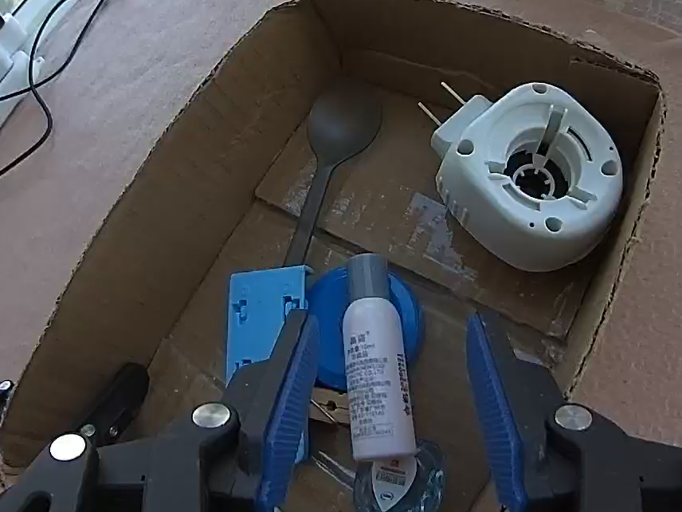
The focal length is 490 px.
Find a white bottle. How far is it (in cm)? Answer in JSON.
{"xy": [382, 424], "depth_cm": 14.2}
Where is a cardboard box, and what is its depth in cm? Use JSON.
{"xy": [209, 208], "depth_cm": 21.4}
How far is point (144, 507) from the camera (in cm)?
5.4
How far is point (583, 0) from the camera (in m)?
0.250
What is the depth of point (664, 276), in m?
0.175
